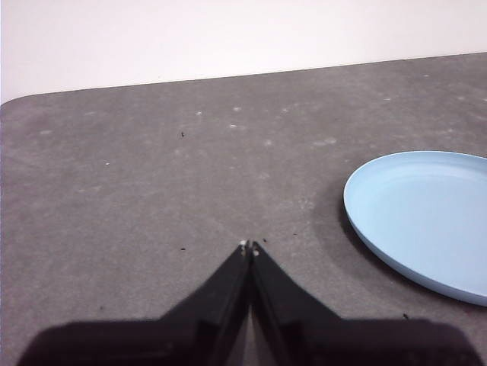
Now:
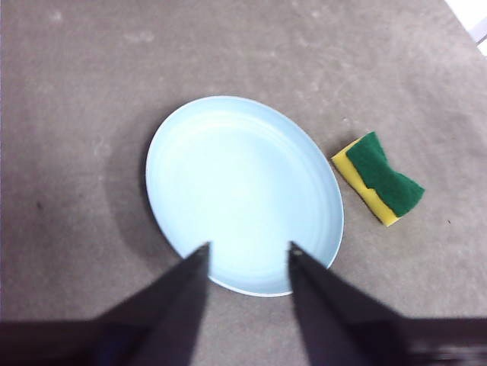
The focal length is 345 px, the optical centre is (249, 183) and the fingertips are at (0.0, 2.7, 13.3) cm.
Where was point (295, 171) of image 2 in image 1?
out of view
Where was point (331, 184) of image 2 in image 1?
out of view
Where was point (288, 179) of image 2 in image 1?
out of view
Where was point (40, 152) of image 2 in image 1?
[263, 210]
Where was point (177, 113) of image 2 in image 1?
[365, 167]
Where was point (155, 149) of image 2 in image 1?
[350, 193]
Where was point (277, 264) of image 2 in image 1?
out of view
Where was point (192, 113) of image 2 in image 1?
[379, 168]
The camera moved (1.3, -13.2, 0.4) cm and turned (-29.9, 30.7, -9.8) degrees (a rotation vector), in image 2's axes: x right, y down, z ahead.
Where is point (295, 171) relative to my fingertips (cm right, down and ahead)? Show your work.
In image 1: out of view, so can't triangulate
Depth ≈ 37.4 cm
Right of the camera = (x - centre x) × depth / focal length = (295 - 249) × 37.4 / 345 = 5.0 cm
Down from the camera = (y - centre y) × depth / focal length = (171 - 183) × 37.4 / 345 = -1.3 cm
From the fingertips = (right, down, depth) - fingertips = (5.0, -1.3, 37.4) - (0.0, 2.7, 13.3) = (5.0, -4.0, 24.1) cm
Would closing now pinch that exact spot? no
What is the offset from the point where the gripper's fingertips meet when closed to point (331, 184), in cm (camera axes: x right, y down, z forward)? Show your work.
In image 1: out of view, so can't triangulate
Depth ≈ 36.8 cm
Right of the camera = (x - centre x) × depth / focal length = (331 - 249) × 36.8 / 345 = 8.7 cm
Down from the camera = (y - centre y) × depth / focal length = (184 - 183) × 36.8 / 345 = 0.1 cm
From the fingertips = (right, down, depth) - fingertips = (8.7, 0.1, 36.8) - (0.0, 2.7, 13.3) = (8.7, -2.6, 23.5) cm
Would closing now pinch that exact spot? no
